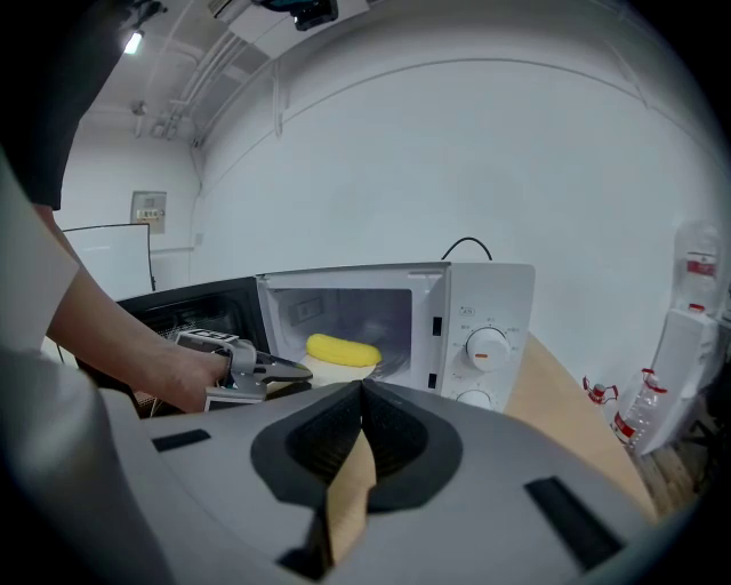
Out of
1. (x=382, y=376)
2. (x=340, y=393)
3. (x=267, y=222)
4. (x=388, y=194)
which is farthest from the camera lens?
(x=267, y=222)

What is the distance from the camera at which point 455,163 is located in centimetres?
51.2

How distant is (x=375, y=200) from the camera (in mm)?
661

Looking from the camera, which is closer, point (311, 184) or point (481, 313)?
point (481, 313)

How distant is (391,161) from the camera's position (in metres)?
0.604

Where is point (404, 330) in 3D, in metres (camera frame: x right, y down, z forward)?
(0.100, 0.099, 0.432)

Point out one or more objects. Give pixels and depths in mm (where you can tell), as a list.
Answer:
- control knobs (484,349): 122 mm
- yellow corn (343,349)
- white plate (330,367)

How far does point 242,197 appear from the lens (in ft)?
3.585

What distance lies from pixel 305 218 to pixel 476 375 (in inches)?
36.78

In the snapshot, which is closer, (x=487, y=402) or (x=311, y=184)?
(x=487, y=402)

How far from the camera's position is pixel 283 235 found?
91.7cm

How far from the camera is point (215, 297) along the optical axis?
0.226m

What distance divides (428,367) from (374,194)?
2.245 ft

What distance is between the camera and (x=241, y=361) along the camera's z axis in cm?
14.9

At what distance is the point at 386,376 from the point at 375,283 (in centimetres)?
17.8

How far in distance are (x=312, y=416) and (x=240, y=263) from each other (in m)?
1.487

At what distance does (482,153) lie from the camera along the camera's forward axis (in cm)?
46.2

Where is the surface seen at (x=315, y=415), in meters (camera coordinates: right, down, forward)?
(-0.021, 0.053, 0.063)
